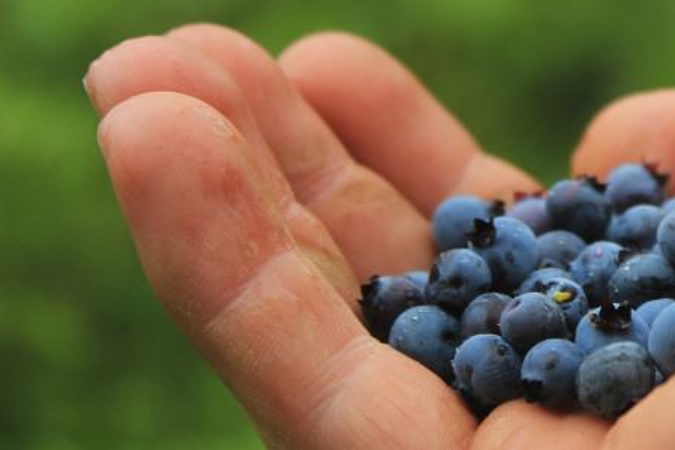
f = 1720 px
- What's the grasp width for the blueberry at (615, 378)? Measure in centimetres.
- 1.0 cm
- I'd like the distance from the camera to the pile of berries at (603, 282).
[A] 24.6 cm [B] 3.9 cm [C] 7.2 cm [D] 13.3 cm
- A
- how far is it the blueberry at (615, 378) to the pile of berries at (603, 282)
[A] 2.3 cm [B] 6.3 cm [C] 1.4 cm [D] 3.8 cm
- D
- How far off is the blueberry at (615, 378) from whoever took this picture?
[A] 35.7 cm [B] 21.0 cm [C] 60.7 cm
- B
